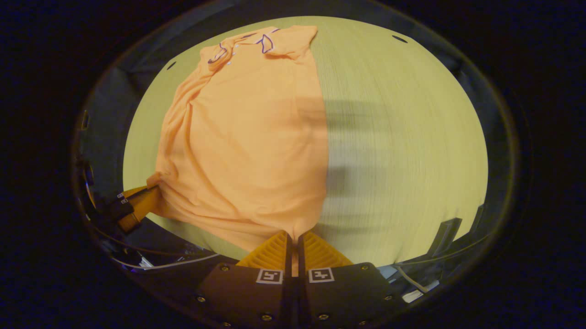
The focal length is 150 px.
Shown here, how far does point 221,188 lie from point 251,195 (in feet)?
0.14

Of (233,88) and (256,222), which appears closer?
(256,222)

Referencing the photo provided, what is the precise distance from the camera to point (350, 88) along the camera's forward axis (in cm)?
15.4

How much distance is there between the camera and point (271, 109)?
16.2cm

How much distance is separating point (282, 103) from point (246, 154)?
8.2 centimetres

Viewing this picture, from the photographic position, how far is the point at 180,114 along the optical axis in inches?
7.14

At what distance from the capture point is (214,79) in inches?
7.86

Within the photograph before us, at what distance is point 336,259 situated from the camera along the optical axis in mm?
80

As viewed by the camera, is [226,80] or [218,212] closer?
[218,212]

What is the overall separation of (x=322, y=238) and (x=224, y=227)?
12.5 cm

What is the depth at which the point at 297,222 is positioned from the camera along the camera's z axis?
14.1cm

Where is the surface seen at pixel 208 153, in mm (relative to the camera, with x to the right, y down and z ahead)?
(-112, -22, 170)

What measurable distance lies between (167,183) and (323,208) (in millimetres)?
252

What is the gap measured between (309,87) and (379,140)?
0.376ft

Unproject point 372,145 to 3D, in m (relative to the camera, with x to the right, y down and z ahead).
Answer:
(0.089, -0.029, 0.144)

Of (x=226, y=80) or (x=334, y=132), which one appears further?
(x=226, y=80)

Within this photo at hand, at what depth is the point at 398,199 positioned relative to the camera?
0.13 meters

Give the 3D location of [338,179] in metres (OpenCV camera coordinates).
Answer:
(0.048, 0.013, 0.148)

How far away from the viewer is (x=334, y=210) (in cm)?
14.5

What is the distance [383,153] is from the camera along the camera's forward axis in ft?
0.46

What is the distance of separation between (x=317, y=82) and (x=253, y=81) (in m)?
0.10
